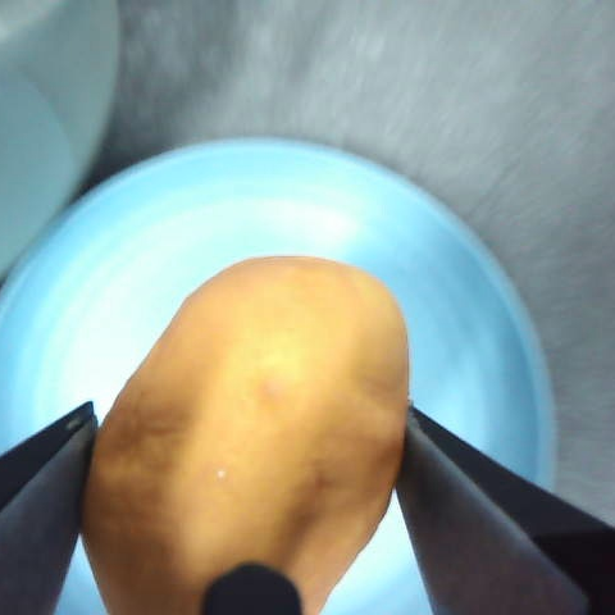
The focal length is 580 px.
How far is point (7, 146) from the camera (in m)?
0.180
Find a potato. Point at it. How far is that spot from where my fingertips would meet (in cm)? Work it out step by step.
Where the fingertips would meet: at (242, 417), depth ≈ 13.4 cm
Potato: at (251, 442), depth ≈ 8.9 cm
Forward = object depth − fingertip depth = 8.9 − 13.4 = -4.5 cm
Right of the fingertips ≈ 0.1 cm
Down from the fingertips ≈ -0.5 cm
Distance = √(forward² + right² + down²) = √((-4.5)² + 0.1² + (-0.5)²) = 4.5 cm
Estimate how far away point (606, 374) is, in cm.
21.6
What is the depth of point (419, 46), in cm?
25.2
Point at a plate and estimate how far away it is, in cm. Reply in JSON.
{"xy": [463, 320], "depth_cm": 21.5}
